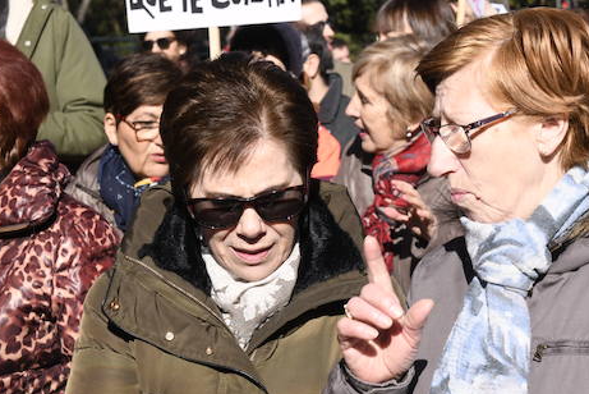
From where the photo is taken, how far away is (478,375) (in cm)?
215

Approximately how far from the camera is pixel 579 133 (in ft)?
7.29

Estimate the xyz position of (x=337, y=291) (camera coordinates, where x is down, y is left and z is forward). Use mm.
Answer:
(189, -87, 2549)

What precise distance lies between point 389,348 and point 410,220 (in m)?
1.79

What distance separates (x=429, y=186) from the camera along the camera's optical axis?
3908 mm

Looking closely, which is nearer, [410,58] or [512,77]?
[512,77]

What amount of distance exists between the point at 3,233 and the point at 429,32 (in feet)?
9.51

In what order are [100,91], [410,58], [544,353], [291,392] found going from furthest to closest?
[100,91] > [410,58] > [291,392] > [544,353]

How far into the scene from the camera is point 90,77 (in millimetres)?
5224

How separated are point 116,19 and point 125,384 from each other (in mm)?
37958

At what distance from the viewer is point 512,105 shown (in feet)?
7.20

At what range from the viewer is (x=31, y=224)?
321 centimetres

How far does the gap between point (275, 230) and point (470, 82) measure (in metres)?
0.59

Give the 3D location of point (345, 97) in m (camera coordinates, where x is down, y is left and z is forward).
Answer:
(-0.51, -0.26, 6.55)

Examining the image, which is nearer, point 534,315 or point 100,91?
point 534,315

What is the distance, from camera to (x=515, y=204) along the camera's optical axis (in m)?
2.22

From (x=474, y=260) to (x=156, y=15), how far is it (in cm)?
342

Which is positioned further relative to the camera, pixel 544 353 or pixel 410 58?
pixel 410 58

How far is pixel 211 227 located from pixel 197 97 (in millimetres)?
273

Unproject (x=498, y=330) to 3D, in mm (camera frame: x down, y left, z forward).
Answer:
(224, -343, 2125)

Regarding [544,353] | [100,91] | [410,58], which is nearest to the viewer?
[544,353]

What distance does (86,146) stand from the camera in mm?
4984

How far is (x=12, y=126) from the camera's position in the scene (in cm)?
352
